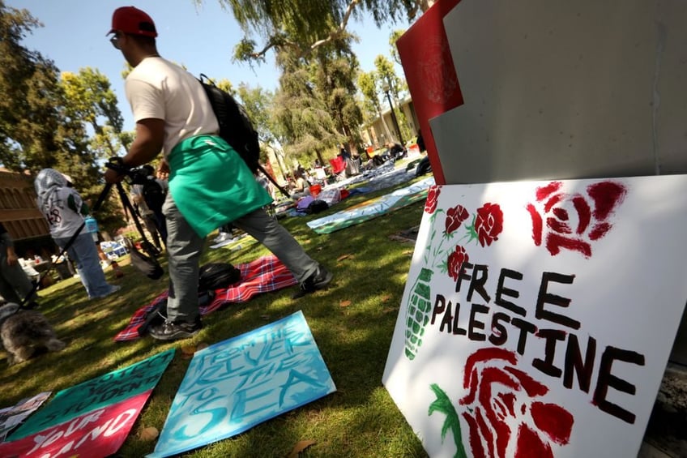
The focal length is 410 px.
Of the two, the cardboard sign on grass seen at (244, 384) and the red baseball cap seen at (132, 22), which is closest to the camera? -> the cardboard sign on grass
Which of the black backpack seen at (233, 123) and the spot at pixel (472, 2) is at the greater distance from the camera? -> the black backpack seen at (233, 123)
Relative to the camera, is the spot at pixel (684, 205) nearer than the sneaker seen at (175, 330)? True or false? -> true
Which is the closer of the two, the man walking seen at (193, 172) or the spot at pixel (638, 4)? -> the spot at pixel (638, 4)
How far is the spot at pixel (606, 250) from where the picture was taken? Roughly is fine. Don't use digits. -> eighty-seven centimetres
Please estimate how far the red baseball cap seen at (132, 22) lies from the spot at pixel (606, 250). Roughly is fine. Don't use digits. -> two hundred six centimetres
